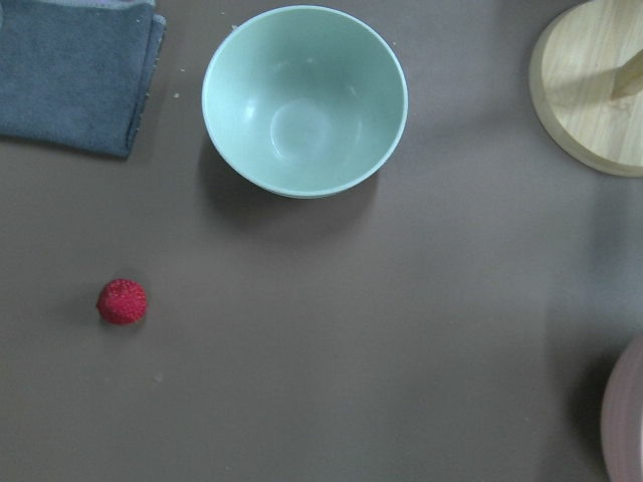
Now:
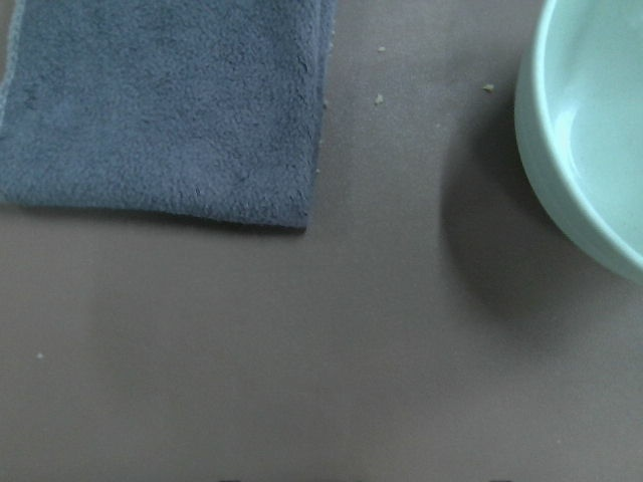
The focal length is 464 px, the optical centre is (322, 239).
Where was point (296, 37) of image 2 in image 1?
[131, 60]
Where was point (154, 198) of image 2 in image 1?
[47, 133]
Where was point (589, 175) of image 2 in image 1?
[275, 141]
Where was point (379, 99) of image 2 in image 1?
[176, 96]
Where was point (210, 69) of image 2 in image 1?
[86, 72]
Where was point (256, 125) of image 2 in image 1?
[105, 101]
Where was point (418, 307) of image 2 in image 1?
[179, 202]
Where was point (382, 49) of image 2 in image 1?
[182, 70]
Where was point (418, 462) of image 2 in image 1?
[166, 279]
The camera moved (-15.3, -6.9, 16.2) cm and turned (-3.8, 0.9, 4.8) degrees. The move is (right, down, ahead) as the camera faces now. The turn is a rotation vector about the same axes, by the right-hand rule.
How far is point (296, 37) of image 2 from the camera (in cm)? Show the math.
Match in image 1: (131, 60)
Lens distortion: small
With the camera's turn undone = (131, 60) rotated by (3.8, -0.9, -4.8) degrees = (101, 40)
Disparity in x = 101 - 296 = -195 px
Pixels from centre = 101 - 322 = -221 px
Depth = (focal length * move right - pixels from centre * move ahead) / disparity = (464 * (-15.3) - (-221) * 16.2) / (-195) = (-7099.2 - (-3580.2)) / (-195) = -3519 / (-195) = 18.0 cm
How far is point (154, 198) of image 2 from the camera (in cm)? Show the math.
Match in image 1: (47, 133)
Lens distortion: small
With the camera's turn undone = (47, 133) rotated by (3.8, -0.9, -4.8) degrees = (23, 123)
Disparity in x = 23 - 154 = -131 px
Pixels from centre = 23 - 322 = -299 px
Depth = (focal length * move right - pixels from centre * move ahead) / disparity = (464 * (-15.3) - (-299) * 16.2) / (-131) = (-7099.2 - (-4843.8)) / (-131) = -2255.4 / (-131) = 17.2 cm
